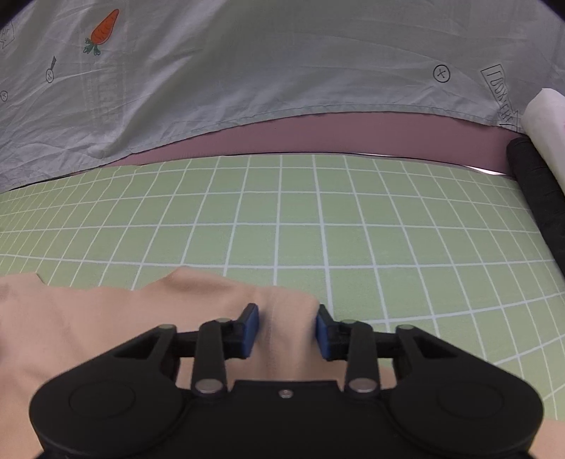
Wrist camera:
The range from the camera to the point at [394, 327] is 16.3 cm.
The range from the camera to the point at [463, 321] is 16.1 cm.
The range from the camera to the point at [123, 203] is 25.6 cm.
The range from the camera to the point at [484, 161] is 31.0 cm.
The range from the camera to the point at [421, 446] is 3.5 cm.
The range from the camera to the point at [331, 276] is 19.3 cm.
